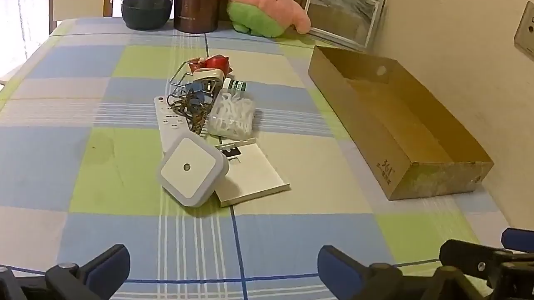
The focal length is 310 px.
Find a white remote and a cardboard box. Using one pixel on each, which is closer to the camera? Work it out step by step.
White remote: pixel (171, 125), depth ≈ 39.6 cm
Cardboard box: pixel (419, 153), depth ≈ 45.0 cm
Comparison: 39.6 < 45.0
Closer: white remote
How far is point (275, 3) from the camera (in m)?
0.64
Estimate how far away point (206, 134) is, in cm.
42.0
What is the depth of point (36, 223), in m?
0.28
